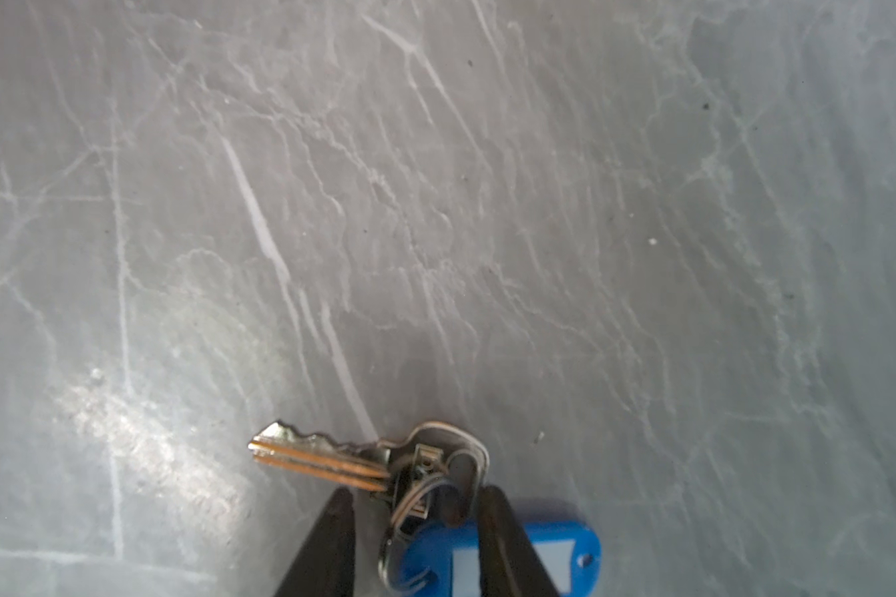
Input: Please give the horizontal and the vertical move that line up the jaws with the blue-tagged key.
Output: 7 mm right / 15 mm down
